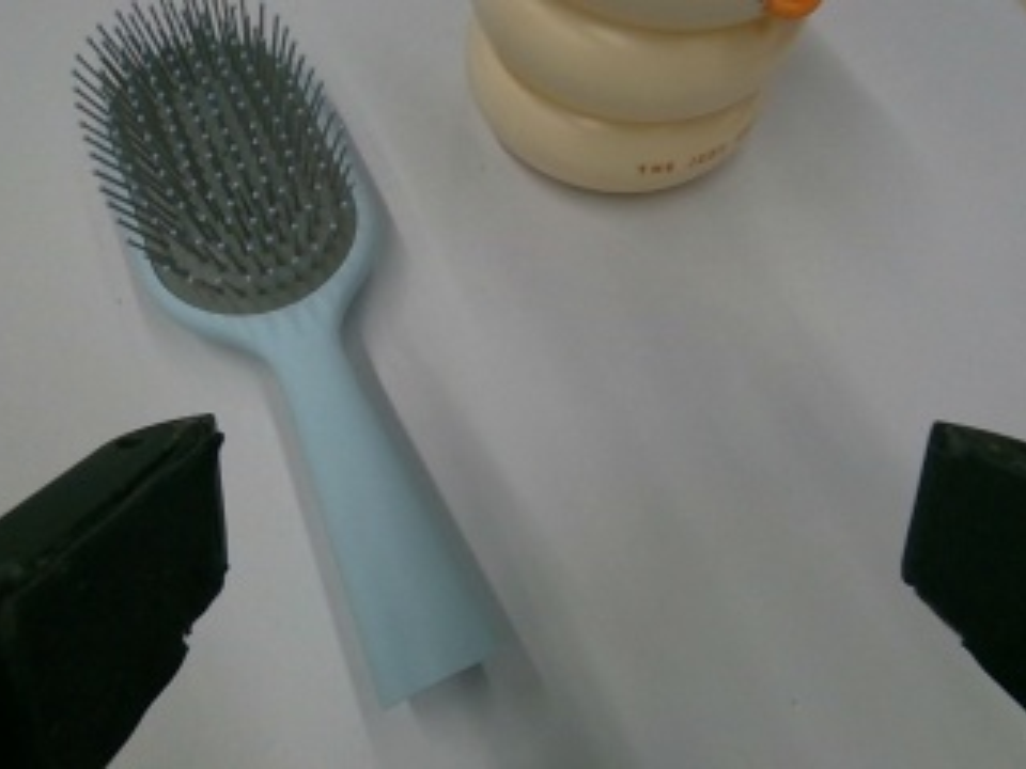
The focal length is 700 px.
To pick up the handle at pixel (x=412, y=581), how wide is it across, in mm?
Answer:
27 mm.
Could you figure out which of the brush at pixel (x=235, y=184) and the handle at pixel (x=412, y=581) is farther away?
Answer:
The brush.
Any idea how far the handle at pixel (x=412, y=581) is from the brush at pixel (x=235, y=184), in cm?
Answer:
12.2 cm.
